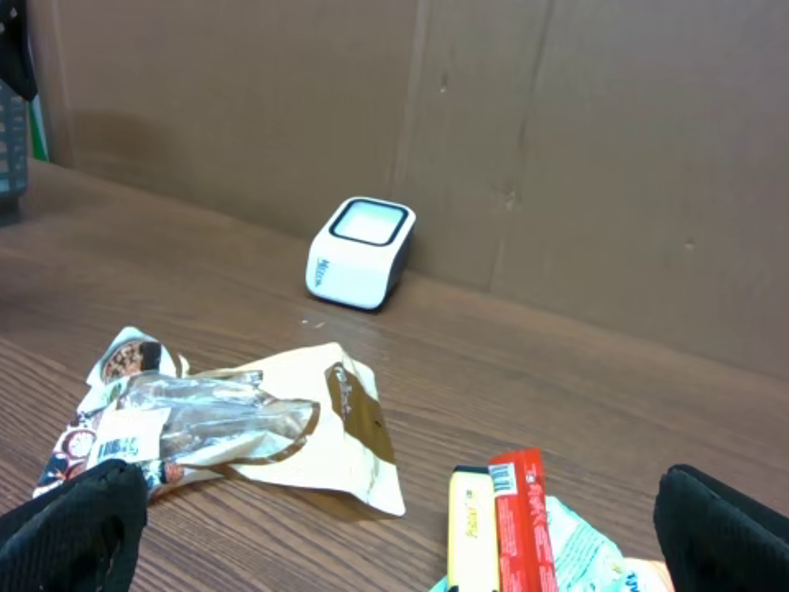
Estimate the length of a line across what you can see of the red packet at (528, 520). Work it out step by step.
True size ~ 2.6 cm
Edge pixels: (498, 524), (546, 519)
Size in pixels = sqrt((546 - 498)**2 + (524 - 519)**2) = 48 px
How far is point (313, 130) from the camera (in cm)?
69.3
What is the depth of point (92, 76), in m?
0.836
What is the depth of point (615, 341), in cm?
58.4
